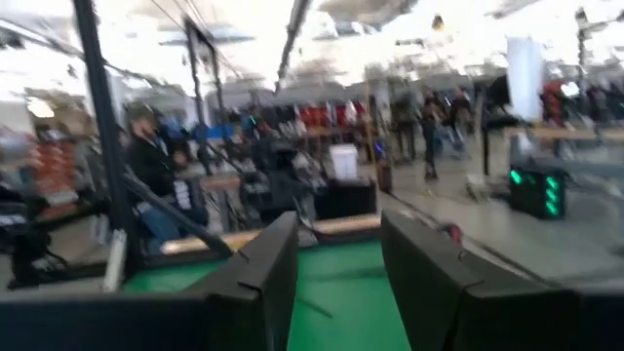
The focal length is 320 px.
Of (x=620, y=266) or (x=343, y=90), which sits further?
(x=343, y=90)

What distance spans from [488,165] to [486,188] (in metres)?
0.653

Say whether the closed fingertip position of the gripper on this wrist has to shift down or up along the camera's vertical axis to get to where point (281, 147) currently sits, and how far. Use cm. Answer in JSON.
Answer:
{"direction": "up", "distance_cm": 7.3}

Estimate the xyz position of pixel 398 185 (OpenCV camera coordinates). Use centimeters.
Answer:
(136.1, 19.6, 491.7)

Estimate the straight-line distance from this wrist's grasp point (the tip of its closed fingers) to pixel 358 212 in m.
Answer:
2.794

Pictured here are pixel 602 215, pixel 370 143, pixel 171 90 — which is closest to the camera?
pixel 602 215

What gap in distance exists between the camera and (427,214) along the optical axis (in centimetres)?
346.8

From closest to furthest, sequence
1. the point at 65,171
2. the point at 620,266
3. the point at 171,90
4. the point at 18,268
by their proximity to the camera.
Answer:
1. the point at 18,268
2. the point at 620,266
3. the point at 65,171
4. the point at 171,90

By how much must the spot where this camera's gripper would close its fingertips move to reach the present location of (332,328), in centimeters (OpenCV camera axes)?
(2.4, 22.2, 38.0)

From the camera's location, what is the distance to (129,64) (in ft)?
14.832

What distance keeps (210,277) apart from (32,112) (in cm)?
568.4

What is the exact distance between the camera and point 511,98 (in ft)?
11.838

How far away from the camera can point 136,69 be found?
4.557 metres

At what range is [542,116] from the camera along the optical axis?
347.9cm

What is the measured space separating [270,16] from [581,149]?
4.006m

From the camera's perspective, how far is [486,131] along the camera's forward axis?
12.638ft

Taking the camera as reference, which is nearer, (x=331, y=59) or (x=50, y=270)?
(x=50, y=270)

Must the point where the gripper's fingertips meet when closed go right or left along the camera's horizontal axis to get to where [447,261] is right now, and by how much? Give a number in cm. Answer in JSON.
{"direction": "right", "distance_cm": 1.9}

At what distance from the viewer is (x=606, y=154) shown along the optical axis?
2.859 meters

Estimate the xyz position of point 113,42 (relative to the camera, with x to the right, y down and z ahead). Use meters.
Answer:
(-2.765, -1.833, 4.397)

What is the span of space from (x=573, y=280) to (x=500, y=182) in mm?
2038

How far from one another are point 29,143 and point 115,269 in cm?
433.6

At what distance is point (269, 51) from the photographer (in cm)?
491.4

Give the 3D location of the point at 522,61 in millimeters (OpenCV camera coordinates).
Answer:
(2345, -1233, 3475)

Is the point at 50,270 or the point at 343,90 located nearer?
the point at 50,270

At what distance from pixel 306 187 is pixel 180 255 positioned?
411 mm

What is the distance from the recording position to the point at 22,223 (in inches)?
28.93
